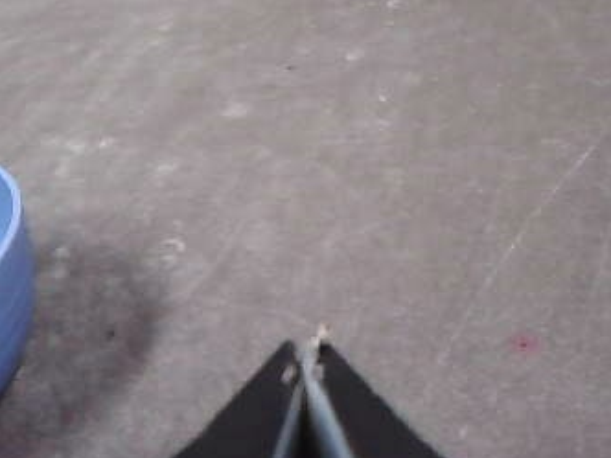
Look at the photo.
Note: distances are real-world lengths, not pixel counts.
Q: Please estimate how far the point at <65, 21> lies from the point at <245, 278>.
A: 15.5 inches
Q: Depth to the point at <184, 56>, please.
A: 21.9 inches
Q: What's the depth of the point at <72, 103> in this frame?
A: 20.6 inches
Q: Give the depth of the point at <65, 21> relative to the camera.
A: 25.8 inches
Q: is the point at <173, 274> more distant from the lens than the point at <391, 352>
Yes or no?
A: yes
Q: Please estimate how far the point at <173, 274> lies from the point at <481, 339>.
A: 5.4 inches
